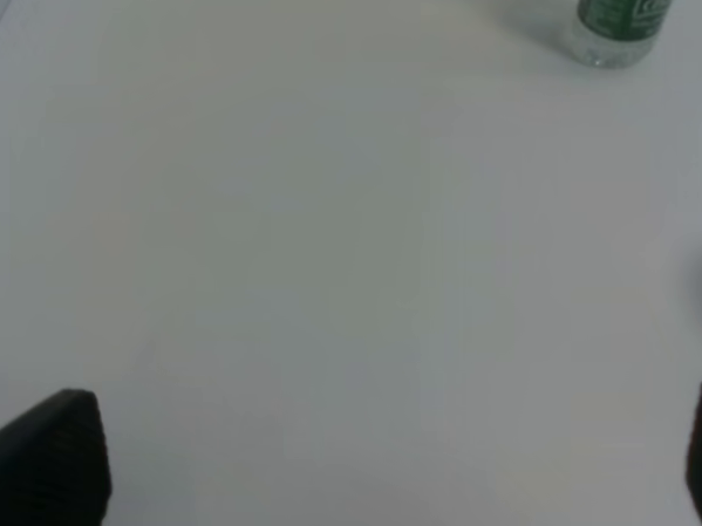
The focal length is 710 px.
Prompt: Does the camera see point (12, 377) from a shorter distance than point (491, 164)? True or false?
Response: true

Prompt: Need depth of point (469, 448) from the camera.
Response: 32.3cm from the camera.

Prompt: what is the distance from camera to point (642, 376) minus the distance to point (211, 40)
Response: I'd say -15.1cm.

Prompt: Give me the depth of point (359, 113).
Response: Around 45.6cm.

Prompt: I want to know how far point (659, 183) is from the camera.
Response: Depth: 42.4cm.

